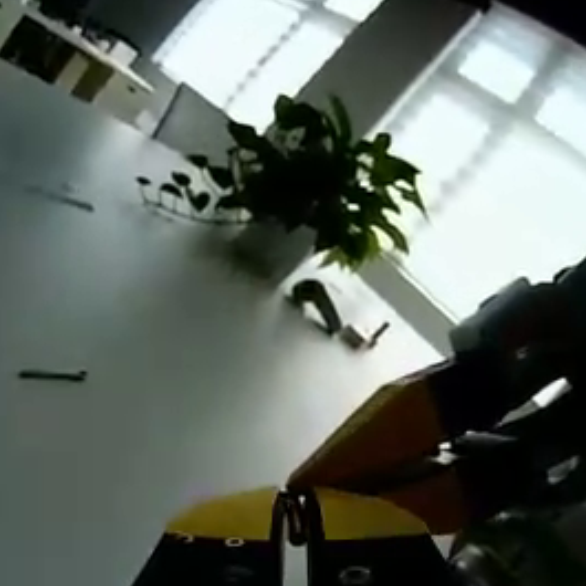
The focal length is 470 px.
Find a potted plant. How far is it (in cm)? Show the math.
Position in the image: (321, 184)
Edges: (261, 243), (317, 108)
Size in the image = √((317 − 261)² + (243 − 108)²) = 146 px
Real size ≈ 27.7 cm
Distance = focal length × real size / size in the image = 470 × 27.7 / 146 = 89.2 cm
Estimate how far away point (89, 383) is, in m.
0.299
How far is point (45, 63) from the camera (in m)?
3.311
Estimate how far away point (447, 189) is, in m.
2.498
